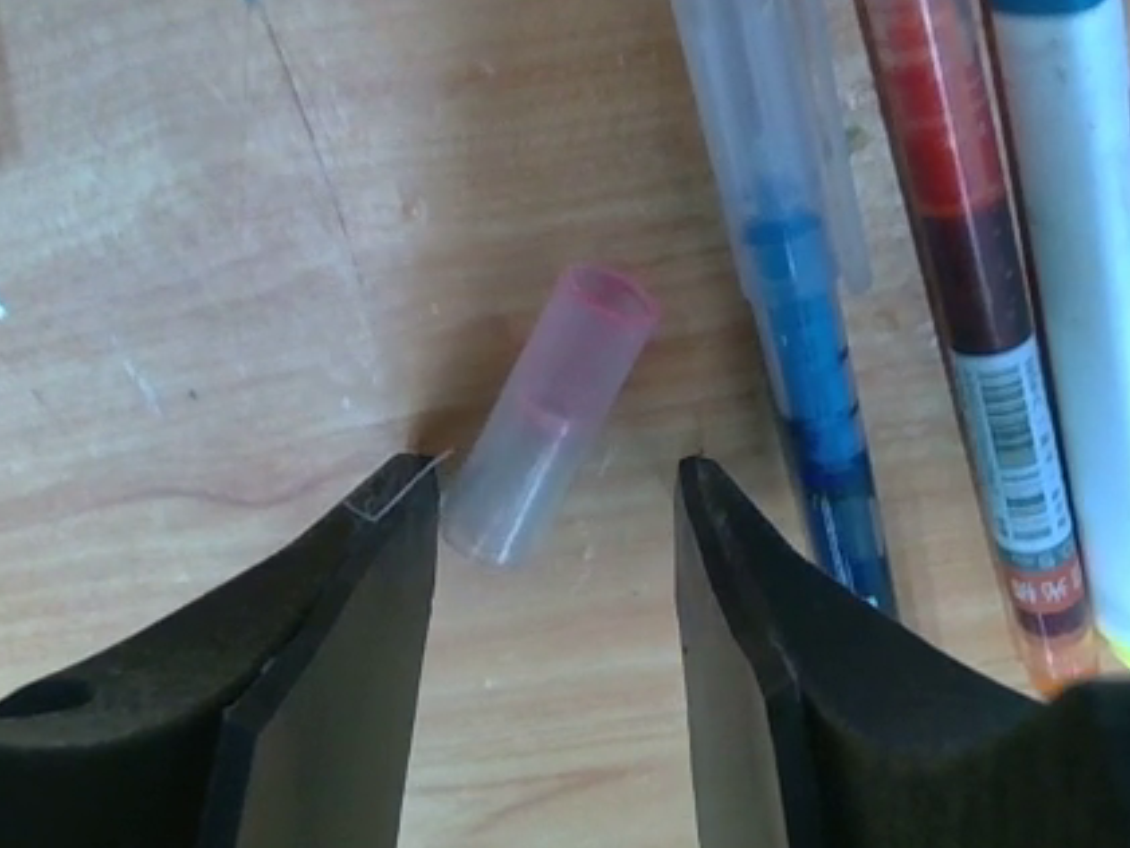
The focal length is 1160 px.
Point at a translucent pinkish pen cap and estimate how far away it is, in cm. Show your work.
Location: (599, 318)
Edges: (499, 391), (595, 441)
Apparent size = √((595 − 499)² + (441 − 391)²) = 108 px
Actual size ≈ 1.3 cm
Depth = focal length × actual size / apparent size = 1160 × 1.3 / 108 = 14.0 cm
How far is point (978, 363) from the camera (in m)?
0.132
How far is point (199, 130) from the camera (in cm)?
13.1
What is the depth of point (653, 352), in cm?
14.3
